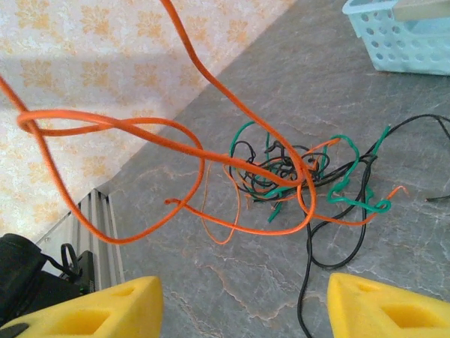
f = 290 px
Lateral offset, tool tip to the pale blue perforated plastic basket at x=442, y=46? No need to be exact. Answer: right 7 in
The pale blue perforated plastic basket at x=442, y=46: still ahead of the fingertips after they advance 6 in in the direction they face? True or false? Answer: true
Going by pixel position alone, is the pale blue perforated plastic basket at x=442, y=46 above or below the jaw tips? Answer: above
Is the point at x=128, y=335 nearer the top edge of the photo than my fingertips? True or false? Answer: false
